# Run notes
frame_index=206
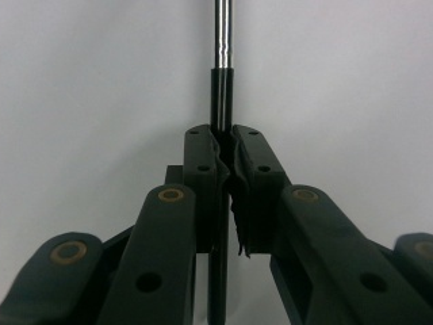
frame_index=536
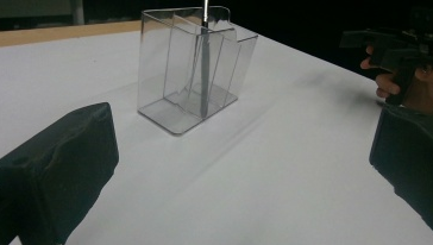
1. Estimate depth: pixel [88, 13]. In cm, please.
235.0
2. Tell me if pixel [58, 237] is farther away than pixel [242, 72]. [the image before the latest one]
No.
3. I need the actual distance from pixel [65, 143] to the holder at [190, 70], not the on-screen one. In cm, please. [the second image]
16.3
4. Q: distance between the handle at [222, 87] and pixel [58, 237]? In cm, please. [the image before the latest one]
6.9
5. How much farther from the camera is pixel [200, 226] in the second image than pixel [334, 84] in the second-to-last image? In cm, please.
6.2
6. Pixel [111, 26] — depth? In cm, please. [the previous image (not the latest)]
10.5
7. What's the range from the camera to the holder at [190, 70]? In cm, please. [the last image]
21.9
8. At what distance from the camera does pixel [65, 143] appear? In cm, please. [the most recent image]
6.3
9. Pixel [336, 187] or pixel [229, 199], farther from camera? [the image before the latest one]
pixel [336, 187]
